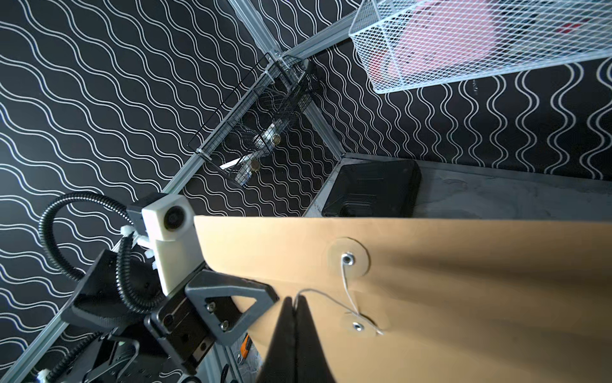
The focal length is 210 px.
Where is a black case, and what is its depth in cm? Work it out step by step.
Pixel: (375, 189)
Edges: (332, 188), (418, 188)
Size in the image = 418 - 332 = 86 px
Physical size ≈ 23.4 cm
Depth = focal length * physical size / size in the image = 210 * 23.4 / 86 = 57.1 cm
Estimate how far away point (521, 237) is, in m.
0.08
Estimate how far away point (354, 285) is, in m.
0.12
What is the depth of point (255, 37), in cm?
64.2
